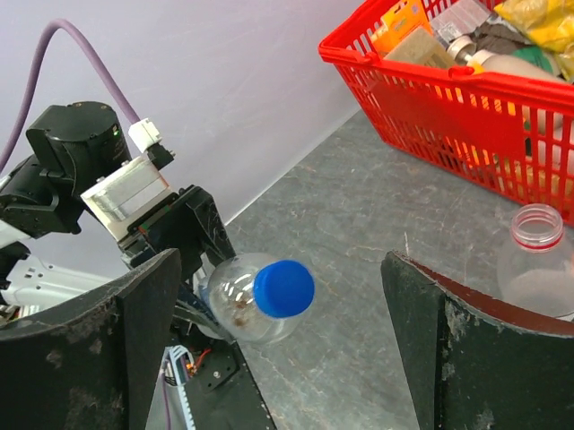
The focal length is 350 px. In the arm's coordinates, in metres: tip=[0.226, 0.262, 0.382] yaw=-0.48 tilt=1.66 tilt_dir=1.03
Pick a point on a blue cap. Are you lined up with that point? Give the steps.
Blue cap: at (282, 289)
Going straight down, the gripper lands: below the picture
Gap right in the picture ≈ -0.018 m
Gap up in the picture ≈ 0.009 m
Picture right, in the arm's axes = (cos(yaw), sin(yaw)) = (cos(-0.48), sin(-0.48)) = (0.887, -0.462)
Picture up, in the arm's axes = (-sin(yaw), cos(yaw)) = (0.462, 0.887)
Move = gap right × picture right + gap up × picture up = -0.018 × (0.887, -0.462) + 0.009 × (0.462, 0.887) = (-0.012, 0.016) m
New position = tip + move = (0.226, 0.262) + (-0.012, 0.016) = (0.214, 0.278) m
Length of the move = √((-0.012)² + 0.016²) = 0.02000 m
Lined up (within 0.02 m)? 0.02000 ≥ 0.02, so no
